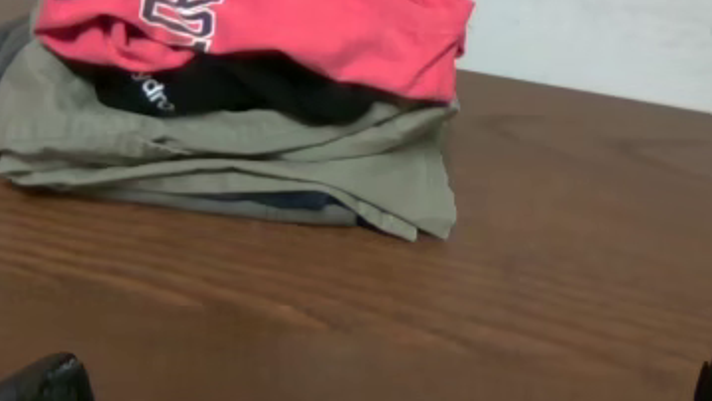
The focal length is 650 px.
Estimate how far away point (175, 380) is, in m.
0.29
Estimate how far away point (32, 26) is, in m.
0.35
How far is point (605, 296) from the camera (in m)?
0.38
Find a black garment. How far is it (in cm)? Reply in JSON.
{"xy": [240, 82], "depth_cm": 36.5}
